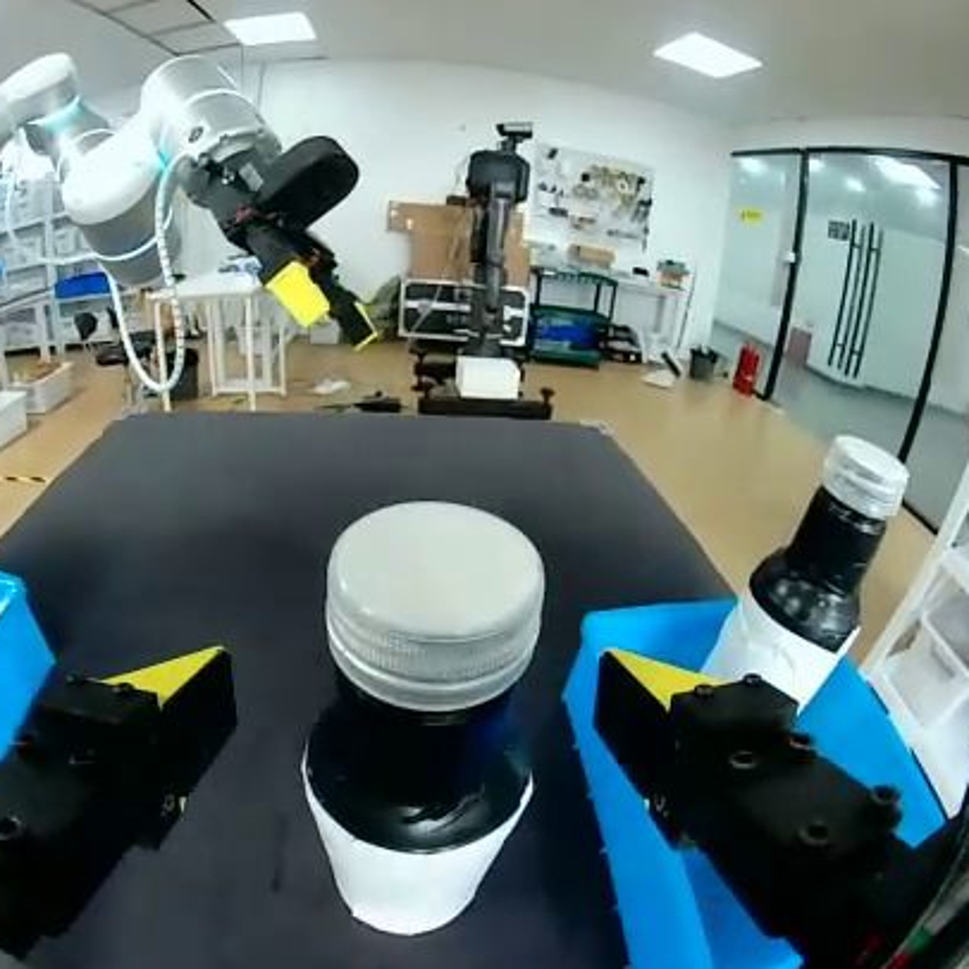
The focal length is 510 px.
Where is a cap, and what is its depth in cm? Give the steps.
Location: (435, 585)
Edges: (328, 606), (540, 606)
Size in the image = 540 - 328 = 212 px
Real size ~ 3.6 cm
Depth = focal length * real size / size in the image = 510 * 3.6 / 212 = 8.7 cm
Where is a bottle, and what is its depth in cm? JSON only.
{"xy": [791, 626], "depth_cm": 16.6}
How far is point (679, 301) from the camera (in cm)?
412.9
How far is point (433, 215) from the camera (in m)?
3.597
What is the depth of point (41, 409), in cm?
232.0
